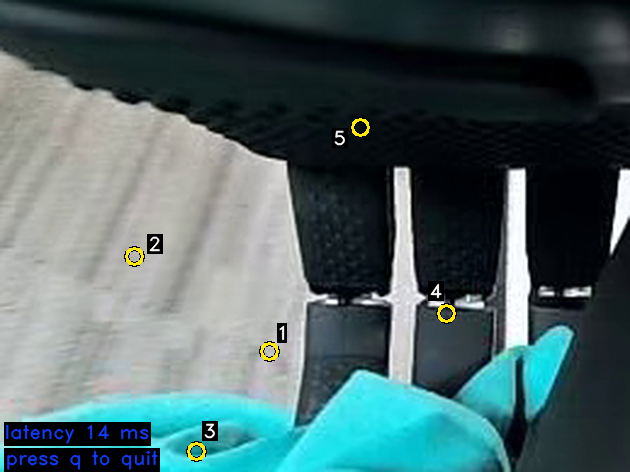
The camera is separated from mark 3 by 106 mm.
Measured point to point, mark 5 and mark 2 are 674 mm apart.
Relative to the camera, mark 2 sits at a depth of 742 mm.
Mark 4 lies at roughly 131 mm from the camera.
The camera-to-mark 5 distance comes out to 88 mm.
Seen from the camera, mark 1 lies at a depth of 752 mm.
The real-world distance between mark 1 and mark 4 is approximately 633 mm.
